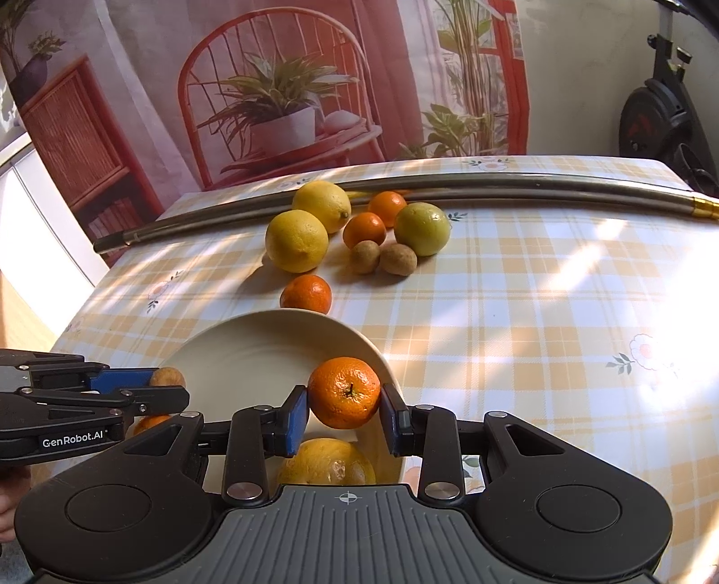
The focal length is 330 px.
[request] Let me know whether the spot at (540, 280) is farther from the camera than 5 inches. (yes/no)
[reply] yes
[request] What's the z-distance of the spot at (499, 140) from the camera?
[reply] The camera is 31.5 inches from the spot at (499, 140).
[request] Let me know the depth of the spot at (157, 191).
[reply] 24.4 inches.
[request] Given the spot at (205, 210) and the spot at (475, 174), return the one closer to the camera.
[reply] The nearer one is the spot at (475, 174).
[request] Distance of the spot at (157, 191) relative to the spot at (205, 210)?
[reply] 12.3 inches
